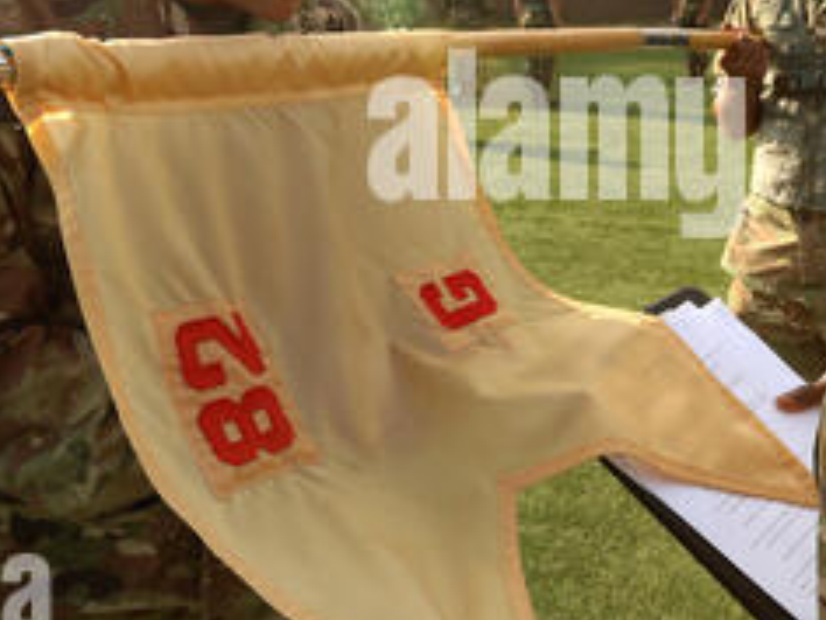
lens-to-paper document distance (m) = 1.26
